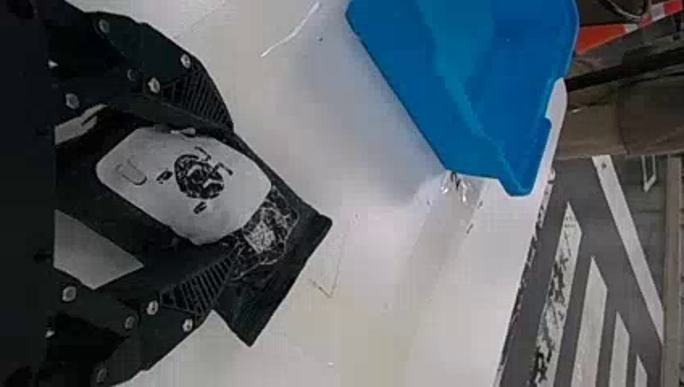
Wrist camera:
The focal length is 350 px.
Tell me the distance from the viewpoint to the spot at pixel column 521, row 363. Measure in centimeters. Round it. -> 187 cm.
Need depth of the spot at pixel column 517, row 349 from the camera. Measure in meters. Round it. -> 1.85 m.
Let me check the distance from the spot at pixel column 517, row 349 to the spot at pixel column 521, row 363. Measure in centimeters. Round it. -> 10 cm.
